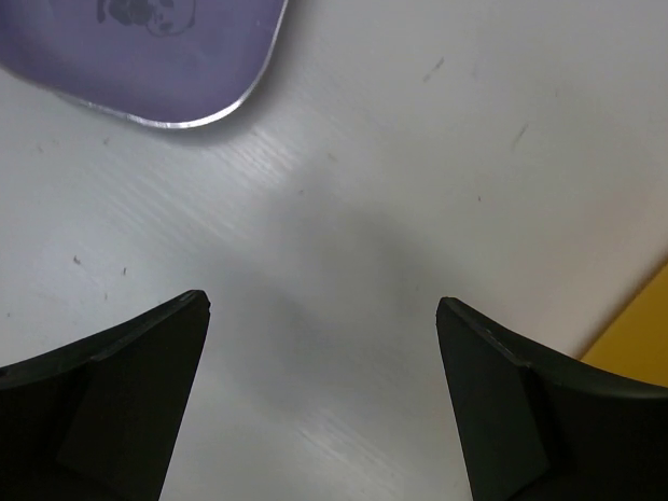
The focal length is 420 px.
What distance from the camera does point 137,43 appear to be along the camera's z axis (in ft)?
0.73

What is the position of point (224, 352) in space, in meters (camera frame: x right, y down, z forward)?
(-0.065, 0.061, 0.250)

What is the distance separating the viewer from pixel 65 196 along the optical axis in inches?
9.12

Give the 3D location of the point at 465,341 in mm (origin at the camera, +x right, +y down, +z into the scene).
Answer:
(37, 25, 116)

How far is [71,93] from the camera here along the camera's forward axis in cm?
20.1

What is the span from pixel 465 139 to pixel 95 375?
0.23m

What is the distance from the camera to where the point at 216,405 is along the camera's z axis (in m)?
0.25

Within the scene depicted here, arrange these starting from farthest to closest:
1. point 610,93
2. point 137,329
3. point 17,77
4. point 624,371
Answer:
1. point 610,93
2. point 624,371
3. point 17,77
4. point 137,329

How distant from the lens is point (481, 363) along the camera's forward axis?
104mm

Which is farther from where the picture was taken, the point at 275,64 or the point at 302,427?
the point at 302,427

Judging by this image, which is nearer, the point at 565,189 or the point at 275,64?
the point at 275,64

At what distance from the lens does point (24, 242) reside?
233 millimetres

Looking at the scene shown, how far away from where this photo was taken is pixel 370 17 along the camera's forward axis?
23.4cm

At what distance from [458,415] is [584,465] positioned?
6.4cm

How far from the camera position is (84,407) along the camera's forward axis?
0.08 metres

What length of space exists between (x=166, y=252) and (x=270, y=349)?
82mm

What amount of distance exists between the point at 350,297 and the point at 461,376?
136mm

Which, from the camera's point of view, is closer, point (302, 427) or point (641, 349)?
point (641, 349)

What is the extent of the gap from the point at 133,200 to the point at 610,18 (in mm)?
295

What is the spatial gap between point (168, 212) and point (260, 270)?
0.198ft

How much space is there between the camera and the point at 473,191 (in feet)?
0.82

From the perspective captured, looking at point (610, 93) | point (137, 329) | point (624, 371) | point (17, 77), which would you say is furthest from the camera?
point (610, 93)

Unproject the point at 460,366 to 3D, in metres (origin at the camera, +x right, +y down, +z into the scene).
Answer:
(0.036, 0.033, 0.121)
